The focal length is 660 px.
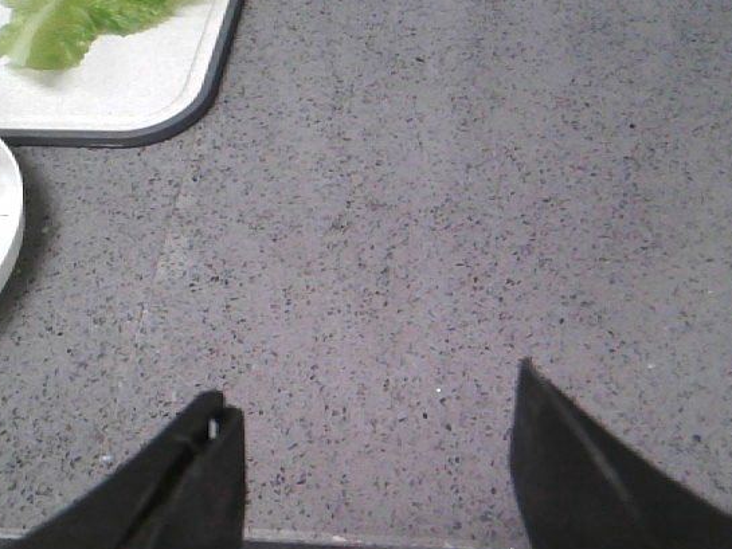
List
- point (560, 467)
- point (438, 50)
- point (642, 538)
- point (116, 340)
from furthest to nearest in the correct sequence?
point (438, 50) → point (116, 340) → point (560, 467) → point (642, 538)

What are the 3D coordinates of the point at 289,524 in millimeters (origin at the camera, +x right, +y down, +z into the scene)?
(-28, 91, 247)

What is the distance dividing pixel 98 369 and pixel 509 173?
215 millimetres

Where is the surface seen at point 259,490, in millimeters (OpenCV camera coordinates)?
(-40, 82, 253)

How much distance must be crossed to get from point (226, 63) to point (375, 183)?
0.442 ft

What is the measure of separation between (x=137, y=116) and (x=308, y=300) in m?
0.15

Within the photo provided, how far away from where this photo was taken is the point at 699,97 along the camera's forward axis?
36.3 centimetres

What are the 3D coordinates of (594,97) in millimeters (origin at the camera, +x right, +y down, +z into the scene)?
(126, -98, 366)

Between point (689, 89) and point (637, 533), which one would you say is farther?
point (689, 89)

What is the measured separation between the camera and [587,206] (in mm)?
323

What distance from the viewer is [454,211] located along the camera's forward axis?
0.33 meters

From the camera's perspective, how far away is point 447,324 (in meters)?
0.29

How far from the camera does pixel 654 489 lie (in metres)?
0.08

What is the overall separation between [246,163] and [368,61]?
0.10 m

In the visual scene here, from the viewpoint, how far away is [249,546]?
249mm

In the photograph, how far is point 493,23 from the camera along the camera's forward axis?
16.05 inches

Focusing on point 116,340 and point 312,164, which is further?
point 312,164

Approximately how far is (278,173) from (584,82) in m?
0.18

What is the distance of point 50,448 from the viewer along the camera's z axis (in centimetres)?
26.6

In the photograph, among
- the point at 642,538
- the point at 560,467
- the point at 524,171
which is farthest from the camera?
the point at 524,171

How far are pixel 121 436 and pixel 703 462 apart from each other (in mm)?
224

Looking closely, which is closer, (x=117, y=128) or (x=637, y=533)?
(x=637, y=533)

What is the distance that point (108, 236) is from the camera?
1.067 feet
